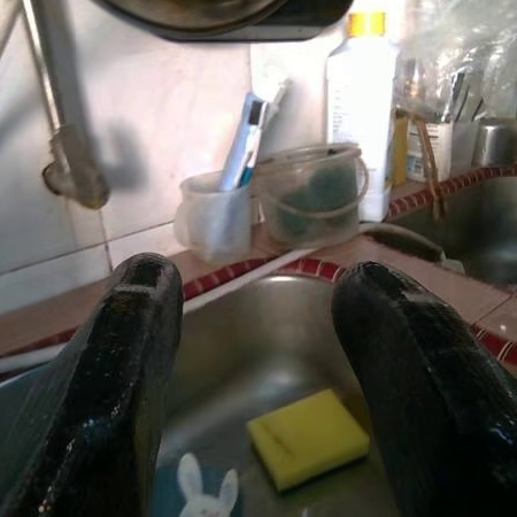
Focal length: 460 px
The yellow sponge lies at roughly 43.4 centimetres from the camera.
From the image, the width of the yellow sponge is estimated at 9.6 centimetres.
